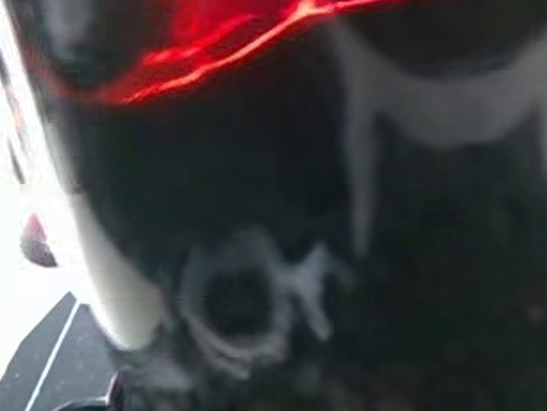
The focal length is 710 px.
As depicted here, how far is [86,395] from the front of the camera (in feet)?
0.212

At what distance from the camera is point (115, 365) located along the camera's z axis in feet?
0.219

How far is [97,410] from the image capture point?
0.065 metres

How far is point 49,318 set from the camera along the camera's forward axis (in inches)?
2.79
